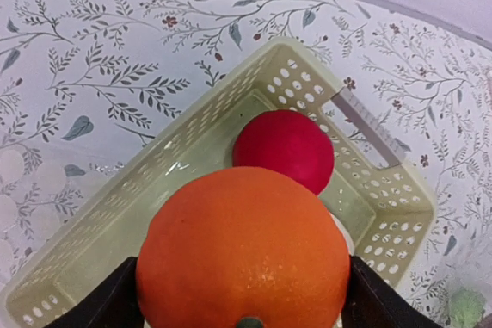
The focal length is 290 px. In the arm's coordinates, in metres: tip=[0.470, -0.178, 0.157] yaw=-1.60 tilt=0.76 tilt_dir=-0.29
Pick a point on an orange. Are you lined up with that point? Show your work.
Orange: pixel (242, 244)
Going straight down, the gripper lands at: (242, 273)
Offset right in the picture: about -0.007 m
Offset up in the picture: about 0.014 m
Picture right, in the arm's axes = (cos(yaw), sin(yaw)) = (cos(-1.60), sin(-1.60)) = (-0.029, -1.000)
Picture up, in the arm's axes = (-sin(yaw), cos(yaw)) = (1.000, -0.029)
Move = offset right * picture right + offset up * picture up = -0.007 * (-0.029, -1.000) + 0.014 * (1.000, -0.029) = (0.014, 0.007) m
Goal = tip + move = (0.470, -0.178) + (0.014, 0.007) = (0.484, -0.171) m
Length of the move = sqrt(0.014^2 + 0.007^2) = 0.016 m
Lined up (within 0.02 m)? 0.016 < 0.02, so yes
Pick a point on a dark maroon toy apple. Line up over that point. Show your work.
Dark maroon toy apple: pixel (283, 142)
Going straight down, the gripper lands at: (242, 273)
Offset right in the picture: about 0.049 m
Offset up in the picture: about 0.069 m
Picture right, in the arm's axes = (cos(yaw), sin(yaw)) = (cos(-1.60), sin(-1.60)) = (-0.029, -1.000)
Picture up, in the arm's axes = (-sin(yaw), cos(yaw)) = (1.000, -0.029)
Move = offset right * picture right + offset up * picture up = 0.049 * (-0.029, -1.000) + 0.069 * (1.000, -0.029) = (0.068, -0.051) m
Goal = tip + move = (0.470, -0.178) + (0.068, -0.051) = (0.538, -0.229) m
Length of the move = sqrt(0.068^2 + (-0.051)^2) = 0.085 m
Lined up before moving (within 0.02 m)? 0.085 >= 0.02, so no
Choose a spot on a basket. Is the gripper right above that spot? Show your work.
Basket: pixel (384, 207)
Going straight down, the gripper lands at: (242, 273)
Offset right in the picture: about 0.180 m
Offset up in the picture: about 0.020 m
Picture right, in the arm's axes = (cos(yaw), sin(yaw)) = (cos(-1.60), sin(-1.60)) = (-0.029, -1.000)
Picture up, in the arm's axes = (-sin(yaw), cos(yaw)) = (1.000, -0.029)
Move = offset right * picture right + offset up * picture up = 0.180 * (-0.029, -1.000) + 0.020 * (1.000, -0.029) = (0.015, -0.181) m
Goal = tip + move = (0.470, -0.178) + (0.015, -0.181) = (0.485, -0.359) m
Length of the move = sqrt(0.015^2 + (-0.181)^2) = 0.182 m
Lined up (within 0.02 m)? 0.182 >= 0.02, so no
